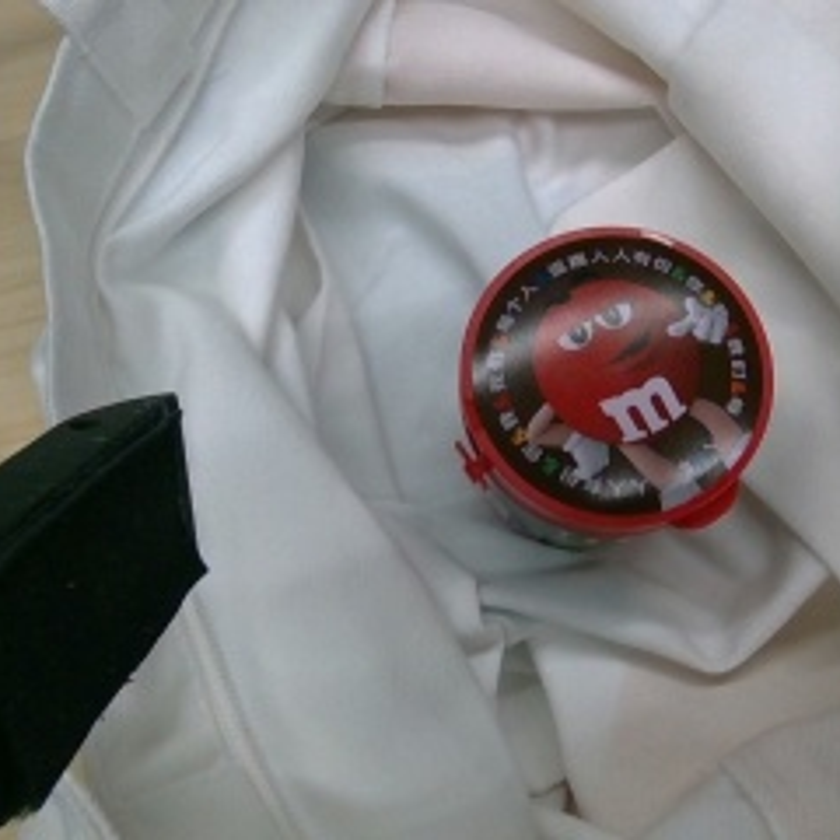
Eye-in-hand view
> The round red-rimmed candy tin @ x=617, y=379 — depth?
about 0.152 metres
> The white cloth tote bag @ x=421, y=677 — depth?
about 0.155 metres
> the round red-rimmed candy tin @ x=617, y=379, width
about 0.064 metres
